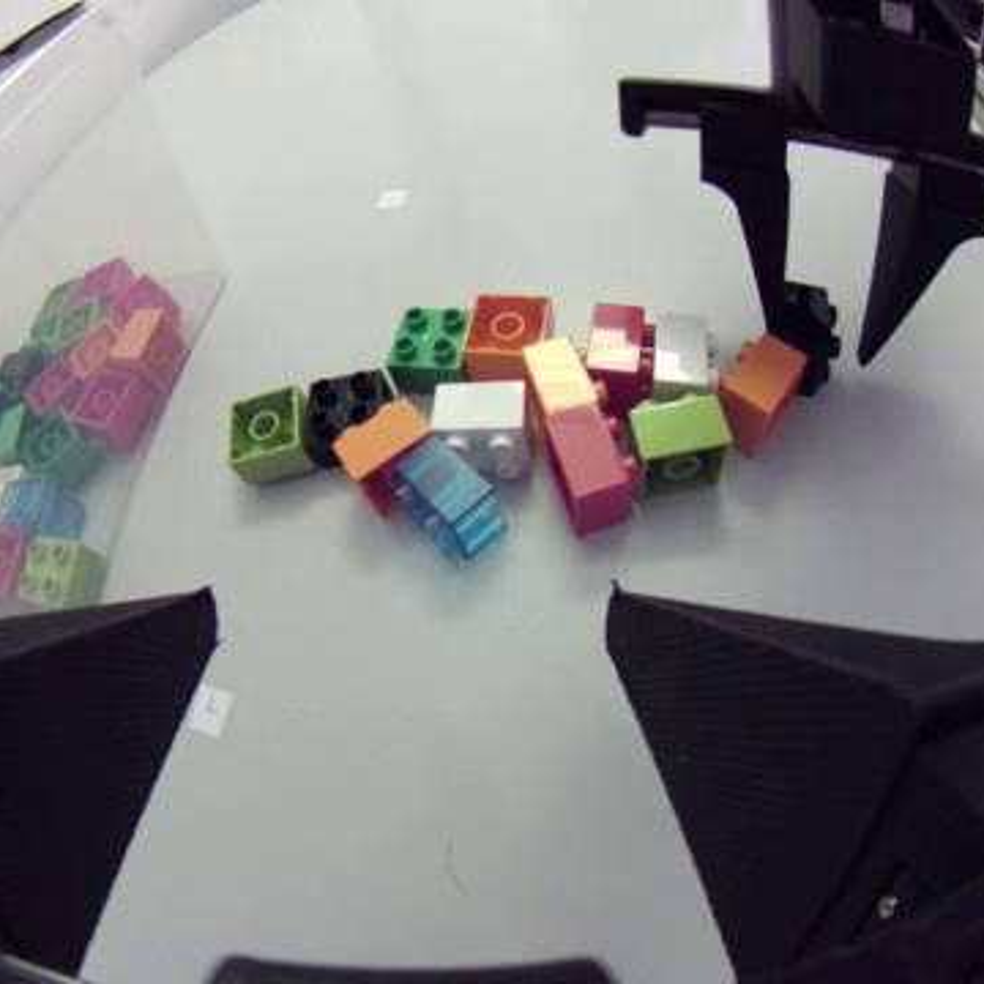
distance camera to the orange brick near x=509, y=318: 9.5 inches
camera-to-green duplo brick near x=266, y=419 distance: 9.9 inches
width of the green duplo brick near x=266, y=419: 1.3 inches
